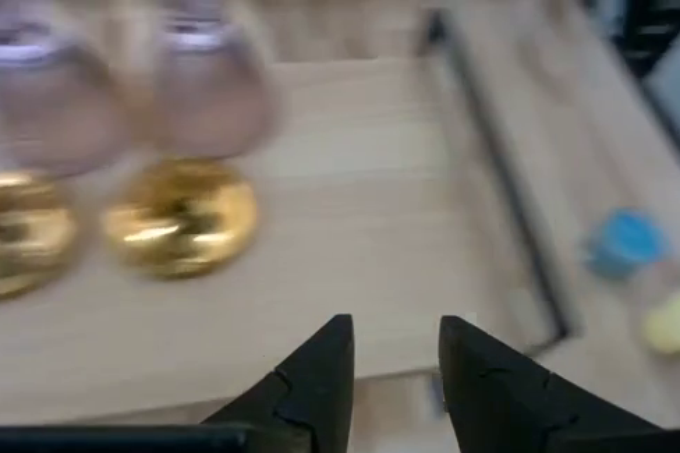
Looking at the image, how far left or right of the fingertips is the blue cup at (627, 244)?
8.3 inches right
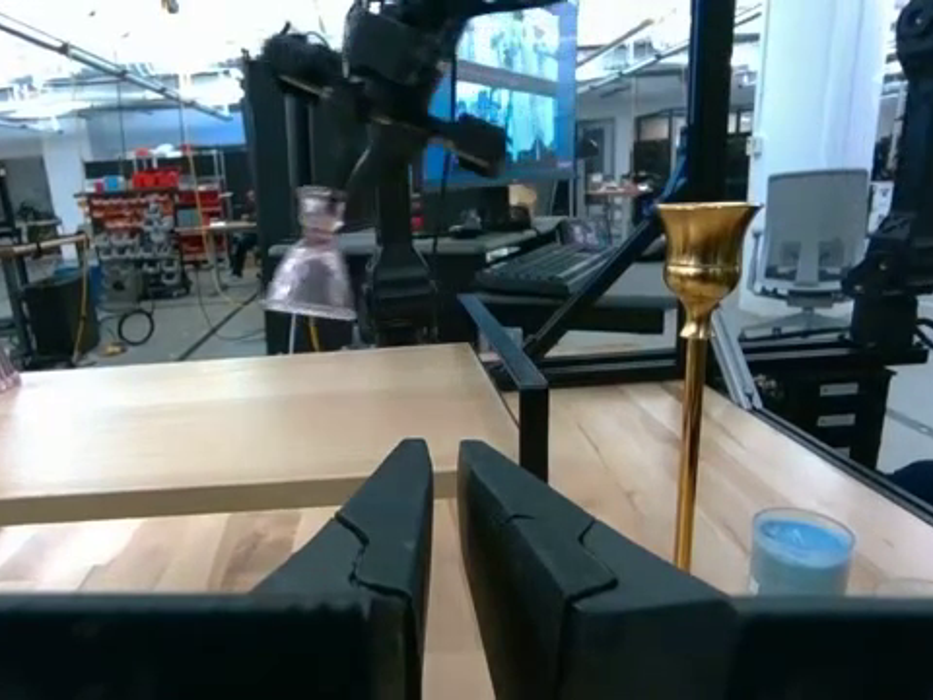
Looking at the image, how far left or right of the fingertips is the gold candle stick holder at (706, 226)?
4.3 inches right
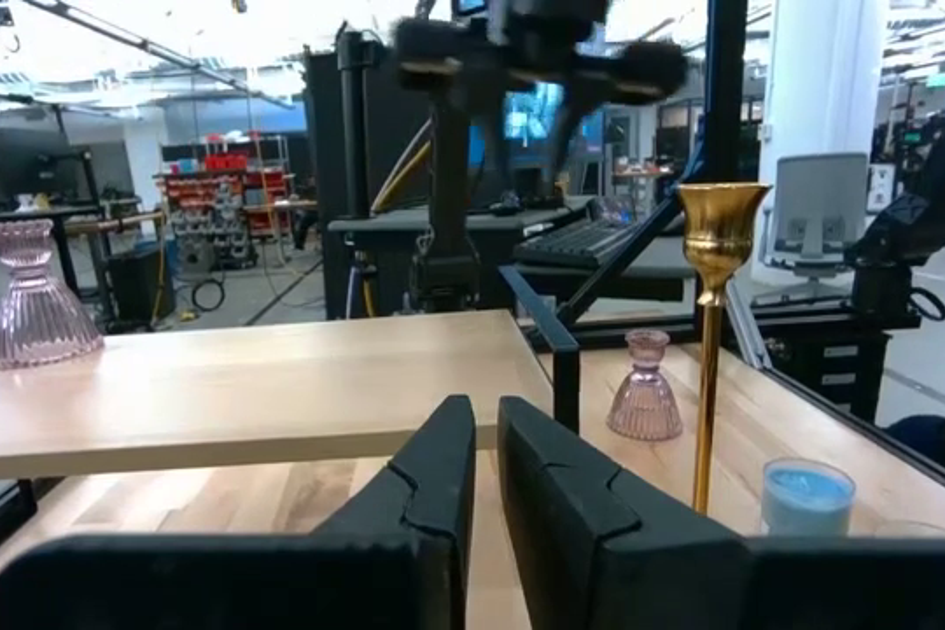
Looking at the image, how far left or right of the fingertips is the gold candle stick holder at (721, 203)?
4.3 inches right
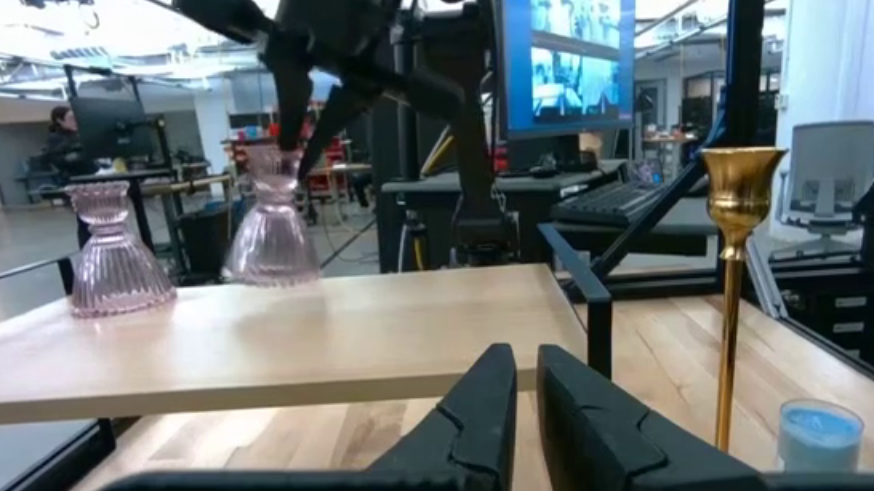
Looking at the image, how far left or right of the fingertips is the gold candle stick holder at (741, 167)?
4.3 inches right
